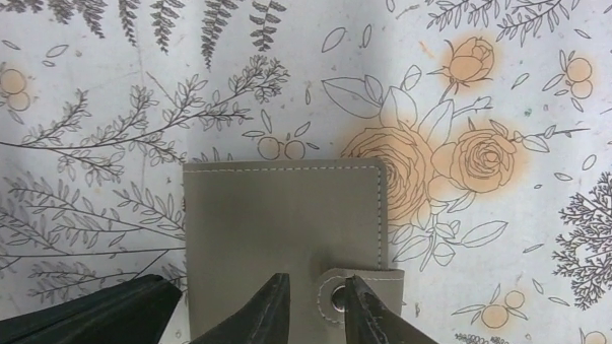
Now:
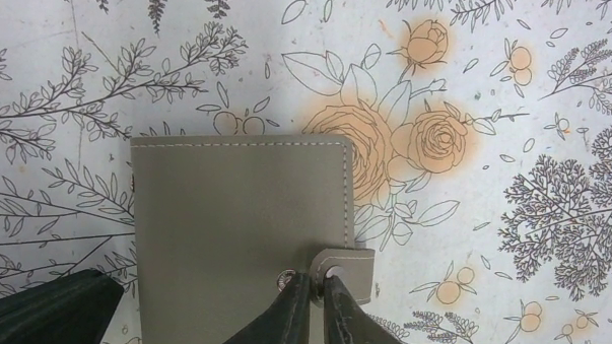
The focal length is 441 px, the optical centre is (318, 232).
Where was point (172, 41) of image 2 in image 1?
[221, 74]
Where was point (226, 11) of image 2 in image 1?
[270, 44]
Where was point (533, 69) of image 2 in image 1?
[594, 81]
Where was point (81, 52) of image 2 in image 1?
[145, 89]
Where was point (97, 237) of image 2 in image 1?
[156, 251]
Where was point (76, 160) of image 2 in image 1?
[140, 183]
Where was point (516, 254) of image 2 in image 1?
[574, 279]
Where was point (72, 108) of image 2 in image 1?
[137, 137]
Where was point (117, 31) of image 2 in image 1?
[175, 69]
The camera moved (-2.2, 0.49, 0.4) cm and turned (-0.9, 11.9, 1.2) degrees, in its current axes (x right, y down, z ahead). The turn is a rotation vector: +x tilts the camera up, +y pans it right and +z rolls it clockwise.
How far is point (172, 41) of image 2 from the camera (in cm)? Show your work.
Same point in image 1: (221, 74)
Lens distortion: small
With the camera's turn undone = (221, 74) rotated by (0.9, -11.9, -1.2) degrees = (114, 58)
Parallax in x = 114 - 172 = -58 px
Pixels from centre = 114 - 318 = -204 px
Depth = (focal length * move right - pixels from centre * move ahead) / parallax = (441 * (-2.2) - (-204) * 0.4) / (-58) = (-970.2 - (-81.6)) / (-58) = -888.6 / (-58) = 15.3 cm
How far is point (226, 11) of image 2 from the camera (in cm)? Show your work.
Same point in image 1: (270, 44)
Lens distortion: small
With the camera's turn undone = (270, 44) rotated by (0.9, -11.9, -1.2) degrees = (169, 29)
Parallax in x = 169 - 226 = -57 px
Pixels from centre = 169 - 318 = -149 px
Depth = (focal length * move right - pixels from centre * move ahead) / parallax = (441 * (-2.2) - (-149) * 0.4) / (-57) = (-970.2 - (-59.6)) / (-57) = -910.6 / (-57) = 16.0 cm
